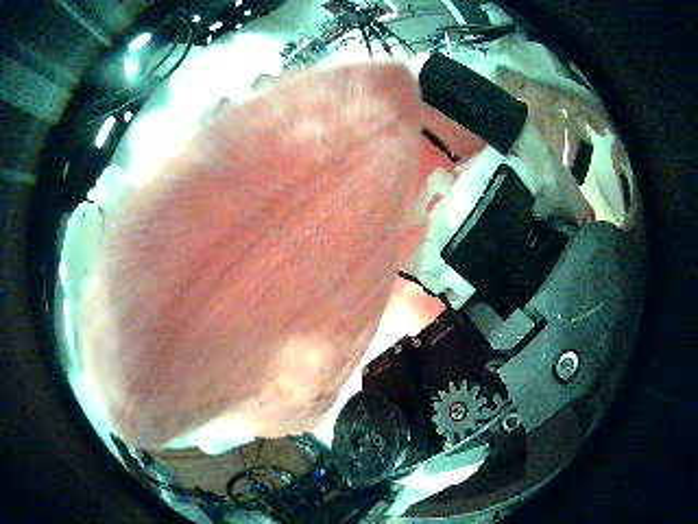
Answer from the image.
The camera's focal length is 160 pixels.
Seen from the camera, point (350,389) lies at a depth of 25.7 centimetres.
